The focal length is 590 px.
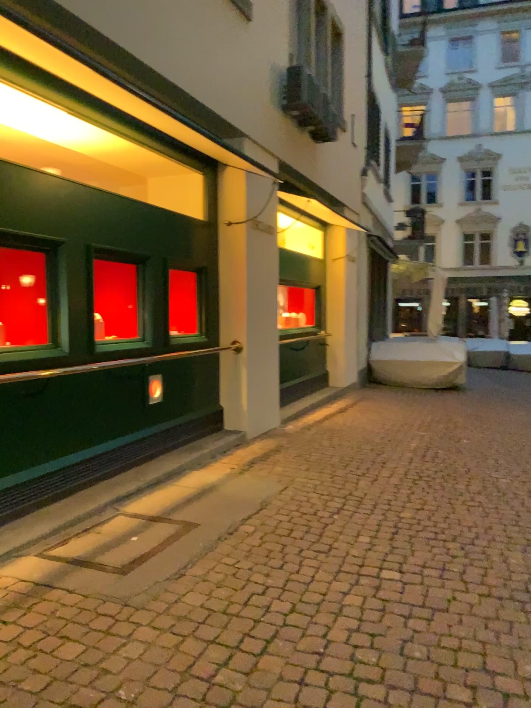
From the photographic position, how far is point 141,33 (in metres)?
4.28

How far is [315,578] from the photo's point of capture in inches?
117

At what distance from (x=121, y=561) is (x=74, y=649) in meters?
0.77

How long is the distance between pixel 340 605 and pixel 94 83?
296 centimetres

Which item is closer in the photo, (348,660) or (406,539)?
(348,660)

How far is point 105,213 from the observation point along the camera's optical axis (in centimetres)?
438

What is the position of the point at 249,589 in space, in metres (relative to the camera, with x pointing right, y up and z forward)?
(-0.07, -1.17, 2.83)

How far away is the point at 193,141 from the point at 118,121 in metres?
0.57

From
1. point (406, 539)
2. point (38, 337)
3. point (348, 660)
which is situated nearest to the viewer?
point (348, 660)

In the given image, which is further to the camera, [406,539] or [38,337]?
[38,337]

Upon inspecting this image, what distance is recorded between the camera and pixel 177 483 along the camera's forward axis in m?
4.39

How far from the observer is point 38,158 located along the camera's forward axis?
374cm

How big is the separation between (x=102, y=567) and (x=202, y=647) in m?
0.85

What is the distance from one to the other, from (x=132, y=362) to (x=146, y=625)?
8.63ft

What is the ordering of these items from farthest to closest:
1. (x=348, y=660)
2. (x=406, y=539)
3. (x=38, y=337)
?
1. (x=38, y=337)
2. (x=406, y=539)
3. (x=348, y=660)

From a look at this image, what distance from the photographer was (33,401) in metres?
3.73

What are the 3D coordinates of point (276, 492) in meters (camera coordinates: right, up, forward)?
(0.09, -1.07, 4.31)

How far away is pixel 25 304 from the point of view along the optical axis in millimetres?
3953

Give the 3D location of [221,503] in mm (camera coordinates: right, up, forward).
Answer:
(-295, -1074, 4012)

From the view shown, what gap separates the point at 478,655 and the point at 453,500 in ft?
6.38

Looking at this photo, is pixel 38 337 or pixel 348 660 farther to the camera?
pixel 38 337

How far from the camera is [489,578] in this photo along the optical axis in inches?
118

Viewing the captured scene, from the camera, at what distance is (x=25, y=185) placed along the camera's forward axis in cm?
362
